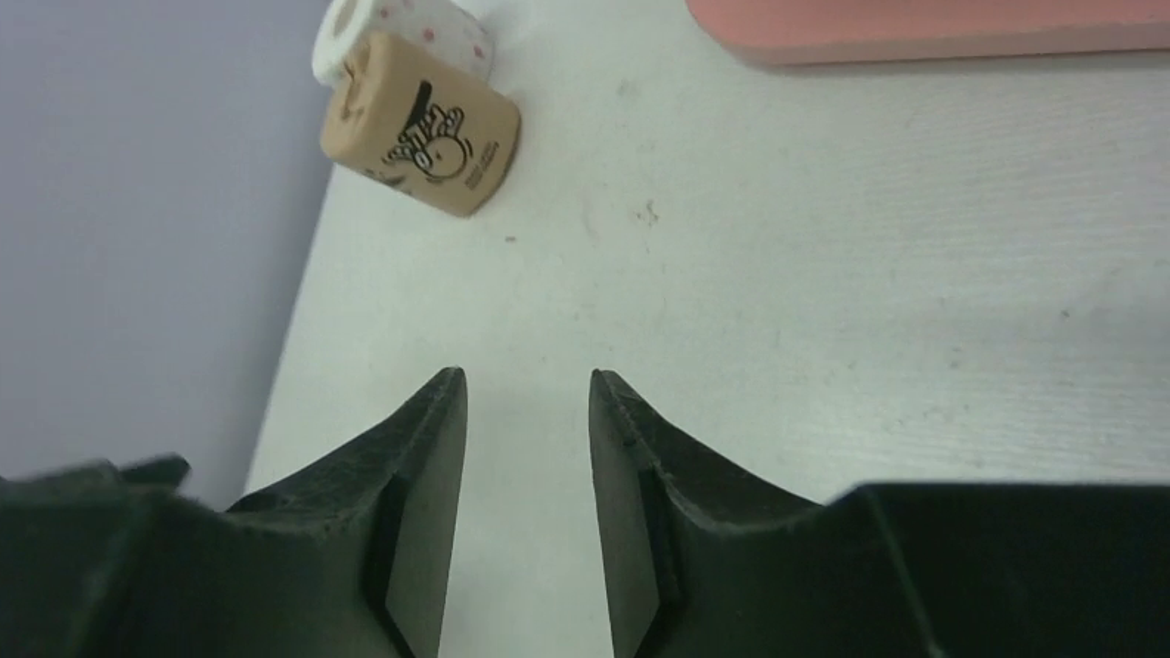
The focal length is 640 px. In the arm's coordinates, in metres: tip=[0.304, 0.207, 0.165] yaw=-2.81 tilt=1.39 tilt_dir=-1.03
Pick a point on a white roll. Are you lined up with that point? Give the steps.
White roll: at (390, 0)
Where the gripper would land if it went straight down: (843, 465)
Error right in the image ~ -0.228 m
Error up in the image ~ 0.370 m
Image right, in the arm's axes = (cos(yaw), sin(yaw)) = (cos(-2.81), sin(-2.81)) = (-0.946, -0.326)
Image up, in the arm's axes = (-sin(yaw), cos(yaw)) = (0.326, -0.946)
Move = error right * image right + error up * image up = -0.228 * (-0.946, -0.326) + 0.370 * (0.326, -0.946) = (0.336, -0.276) m
New position = tip + move = (0.304, 0.207) + (0.336, -0.276) = (0.640, -0.069) m
Distance to move = sqrt(0.336**2 + (-0.276)**2) = 0.435 m
Lined up (within 0.02 m)? 0.435 >= 0.02, so no
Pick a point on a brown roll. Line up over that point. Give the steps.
Brown roll: at (421, 127)
Where the gripper would land if it went straight down: (843, 465)
Error right in the image ~ -0.208 m
Error up in the image ~ 0.248 m
Image right, in the arm's axes = (cos(yaw), sin(yaw)) = (cos(-2.81), sin(-2.81)) = (-0.946, -0.326)
Image up, in the arm's axes = (-sin(yaw), cos(yaw)) = (0.326, -0.946)
Move = error right * image right + error up * image up = -0.208 * (-0.946, -0.326) + 0.248 * (0.326, -0.946) = (0.278, -0.167) m
New position = tip + move = (0.304, 0.207) + (0.278, -0.167) = (0.582, 0.040) m
Distance to move = sqrt(0.278**2 + (-0.167)**2) = 0.324 m
Lined up already (within 0.02 m)? 0.324 >= 0.02, so no
